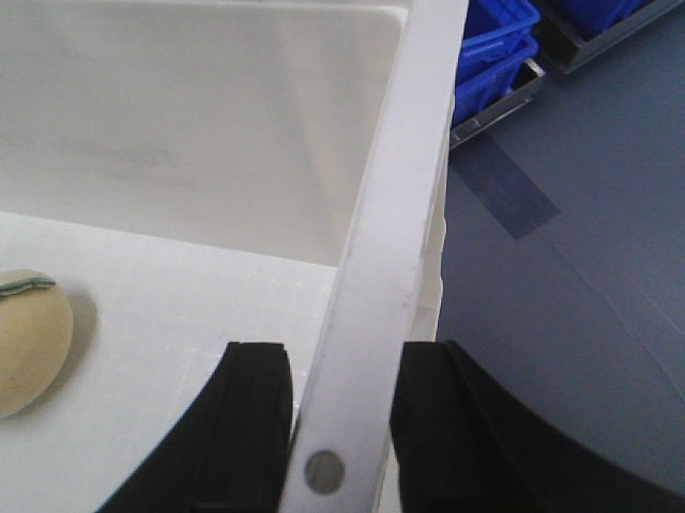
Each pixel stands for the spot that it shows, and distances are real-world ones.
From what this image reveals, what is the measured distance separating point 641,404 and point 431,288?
3.247 ft

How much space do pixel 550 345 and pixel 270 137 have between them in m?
0.968

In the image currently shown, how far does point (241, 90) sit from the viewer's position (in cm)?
20.9

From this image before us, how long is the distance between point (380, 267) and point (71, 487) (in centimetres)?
30.7

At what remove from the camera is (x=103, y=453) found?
31.6 cm

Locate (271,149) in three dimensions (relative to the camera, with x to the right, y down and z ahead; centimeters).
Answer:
(-3.3, -4.1, 24.5)

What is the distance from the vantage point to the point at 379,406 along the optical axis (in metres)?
0.089

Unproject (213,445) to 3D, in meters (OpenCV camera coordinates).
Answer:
(-0.018, 0.030, 0.076)

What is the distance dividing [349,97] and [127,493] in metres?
0.165

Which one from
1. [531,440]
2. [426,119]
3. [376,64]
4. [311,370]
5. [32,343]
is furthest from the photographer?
[32,343]

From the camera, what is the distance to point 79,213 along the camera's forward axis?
372 mm

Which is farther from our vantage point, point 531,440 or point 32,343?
point 32,343

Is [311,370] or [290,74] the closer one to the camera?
[311,370]

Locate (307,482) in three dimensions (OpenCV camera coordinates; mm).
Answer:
(-5, 37, 81)

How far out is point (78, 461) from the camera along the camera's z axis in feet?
1.040

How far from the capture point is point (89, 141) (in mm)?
278

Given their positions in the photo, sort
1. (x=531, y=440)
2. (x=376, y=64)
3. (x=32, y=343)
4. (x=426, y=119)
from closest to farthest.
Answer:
(x=531, y=440) → (x=426, y=119) → (x=376, y=64) → (x=32, y=343)

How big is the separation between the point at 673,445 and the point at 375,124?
44.12 inches

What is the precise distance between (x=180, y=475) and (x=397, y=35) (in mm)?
151

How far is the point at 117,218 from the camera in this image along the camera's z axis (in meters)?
0.366

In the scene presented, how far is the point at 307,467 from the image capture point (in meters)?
0.082

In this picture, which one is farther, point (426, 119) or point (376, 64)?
point (376, 64)

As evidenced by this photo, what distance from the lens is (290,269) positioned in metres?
0.356
